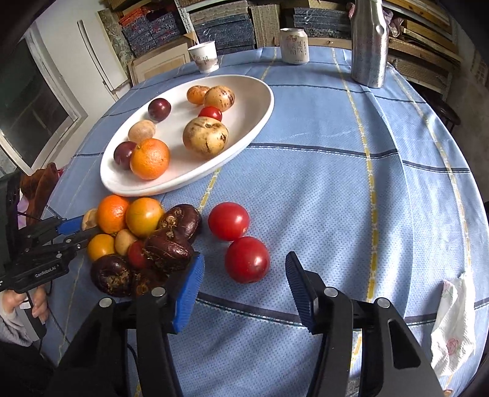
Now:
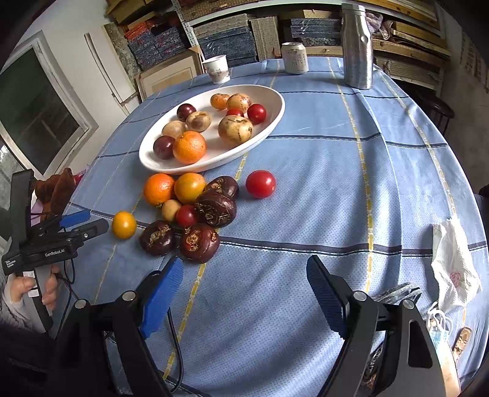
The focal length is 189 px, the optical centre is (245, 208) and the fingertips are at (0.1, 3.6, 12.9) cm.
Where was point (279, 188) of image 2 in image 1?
[254, 226]
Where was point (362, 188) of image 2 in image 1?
[368, 233]
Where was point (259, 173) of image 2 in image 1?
[226, 206]
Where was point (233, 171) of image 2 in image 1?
[200, 193]
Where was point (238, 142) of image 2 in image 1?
[206, 154]
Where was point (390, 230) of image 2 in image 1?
[394, 298]
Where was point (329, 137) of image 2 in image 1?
[330, 150]
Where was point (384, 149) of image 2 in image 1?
[401, 175]
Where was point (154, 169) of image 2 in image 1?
[110, 186]
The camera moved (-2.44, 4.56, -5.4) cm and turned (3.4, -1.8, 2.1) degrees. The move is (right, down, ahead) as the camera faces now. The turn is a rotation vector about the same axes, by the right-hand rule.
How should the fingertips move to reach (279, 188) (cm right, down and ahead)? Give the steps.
Same point in image 1: (254, 226)
Lens distortion: small
Corrected for the turn = (254, 226) rotated by (-3.4, 1.8, -2.1) degrees = (261, 237)
Shift in y = 237 - 188 = 49 px
Pixels from centre = 237 - 208 = 29 px
Depth = (focal length * move down - pixels from centre * move ahead) / shift = (189 * 4.56 - 29 * (-5.4)) / 49 = (861.84 - (-156.6)) / 49 = 1018.44 / 49 = 20.8 cm
Right of the camera = (x - centre x) * depth / focal length = (279 - 245) * 20.8 / 189 = 3.7 cm
Down from the camera = (y - centre y) * depth / focal length = (188 - 208) * 20.8 / 189 = -2.2 cm
Offset = (right, down, depth) - fingertips = (3.7, -2.2, 20.8) - (0.1, 3.6, 12.9) = (3.6, -5.8, 7.9) cm
Between the fingers? no
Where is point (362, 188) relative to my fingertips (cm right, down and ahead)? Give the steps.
Same point in image 1: (368, 233)
Lens distortion: too large to triangulate
Depth by eye ≈ 17.7 cm
Right of the camera ≈ 12.8 cm
Down from the camera ≈ -2.2 cm
Offset = (right, down, depth) - fingertips = (12.8, -2.2, 17.7) - (0.1, 3.6, 12.9) = (12.7, -5.8, 4.8) cm
Between the fingers? no
